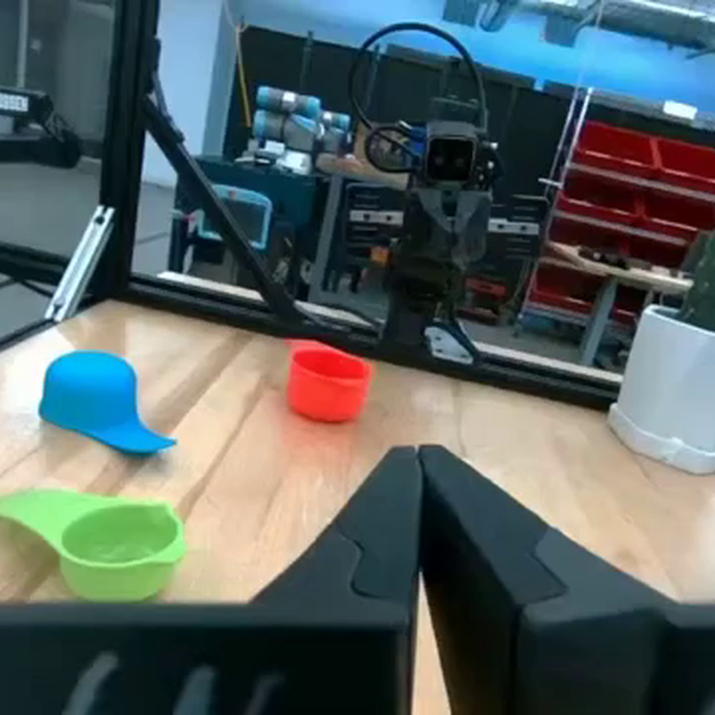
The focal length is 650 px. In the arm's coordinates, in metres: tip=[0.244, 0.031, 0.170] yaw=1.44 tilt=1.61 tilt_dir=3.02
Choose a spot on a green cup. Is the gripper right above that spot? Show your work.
Green cup: pixel (116, 537)
Going straight down, the gripper lands: below the image
Offset right in the image ≈ -0.104 m
Offset up in the image ≈ 0.195 m
Image right, in the arm's axes = (cos(yaw), sin(yaw)) = (cos(1.44), sin(1.44)) = (0.130, 0.991)
Image up, in the arm's axes = (-sin(yaw), cos(yaw)) = (-0.991, 0.130)
Move = offset right × image right + offset up × image up = -0.104 × (0.130, 0.991) + 0.195 × (-0.991, 0.130) = (-0.207, -0.078) m
Goal = tip + move = (0.244, 0.031) + (-0.207, -0.078) = (0.037, -0.047) m
Distance to move = √((-0.207)² + (-0.078)²) = 0.221 m
Lined up (within 0.02 m)? 0.221 ≥ 0.02, so no
